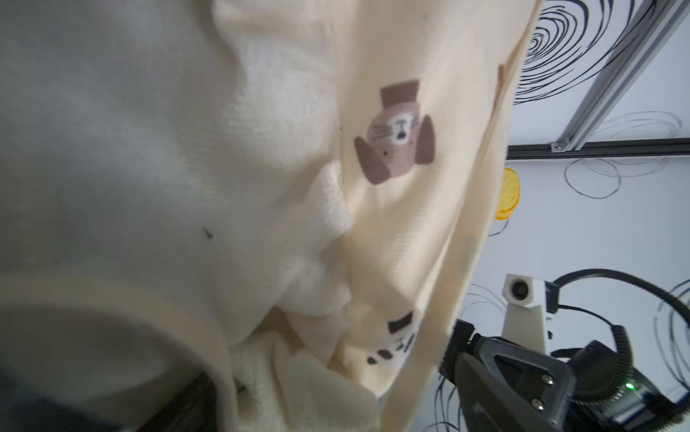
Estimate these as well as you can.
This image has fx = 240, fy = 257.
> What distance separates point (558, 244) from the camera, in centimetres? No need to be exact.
About 62 cm.
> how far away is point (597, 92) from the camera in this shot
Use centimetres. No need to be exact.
About 55 cm.
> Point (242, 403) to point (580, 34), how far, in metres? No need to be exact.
About 0.72 m.
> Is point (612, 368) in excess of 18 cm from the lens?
Yes.
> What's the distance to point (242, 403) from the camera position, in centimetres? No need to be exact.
About 8 cm.
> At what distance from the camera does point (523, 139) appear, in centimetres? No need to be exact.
About 71 cm.
